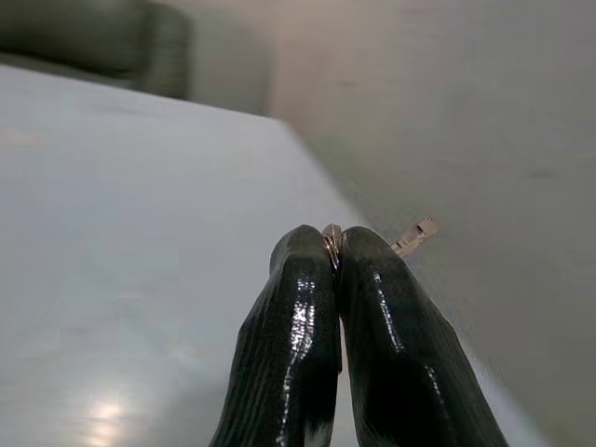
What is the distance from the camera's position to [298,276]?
70 mm

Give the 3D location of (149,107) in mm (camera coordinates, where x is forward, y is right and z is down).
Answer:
(717, -280, -220)

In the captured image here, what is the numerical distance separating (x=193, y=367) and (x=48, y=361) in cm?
6.4

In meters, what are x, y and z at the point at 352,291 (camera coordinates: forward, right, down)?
(0.074, 0.011, 0.014)

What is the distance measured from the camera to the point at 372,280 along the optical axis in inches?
2.75

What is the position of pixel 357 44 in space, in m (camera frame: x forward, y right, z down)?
(0.854, 0.143, -0.409)

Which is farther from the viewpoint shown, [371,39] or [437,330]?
[371,39]

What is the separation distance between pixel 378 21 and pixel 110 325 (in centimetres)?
84.0

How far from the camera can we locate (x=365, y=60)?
0.830m

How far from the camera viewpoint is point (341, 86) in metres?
0.887

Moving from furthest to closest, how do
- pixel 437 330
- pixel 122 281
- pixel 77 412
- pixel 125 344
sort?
pixel 122 281 → pixel 125 344 → pixel 77 412 → pixel 437 330

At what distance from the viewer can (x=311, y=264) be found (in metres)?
0.074

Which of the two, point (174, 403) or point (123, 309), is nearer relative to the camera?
point (174, 403)

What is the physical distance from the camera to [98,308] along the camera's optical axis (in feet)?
0.677

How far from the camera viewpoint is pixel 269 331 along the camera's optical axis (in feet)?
0.204

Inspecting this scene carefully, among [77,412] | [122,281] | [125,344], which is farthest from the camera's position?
[122,281]

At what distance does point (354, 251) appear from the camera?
0.081m

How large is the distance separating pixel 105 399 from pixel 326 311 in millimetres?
144

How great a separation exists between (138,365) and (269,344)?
0.492 feet

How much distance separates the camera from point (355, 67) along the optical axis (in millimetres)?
850

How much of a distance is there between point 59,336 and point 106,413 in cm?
5.1

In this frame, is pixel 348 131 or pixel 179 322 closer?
pixel 179 322
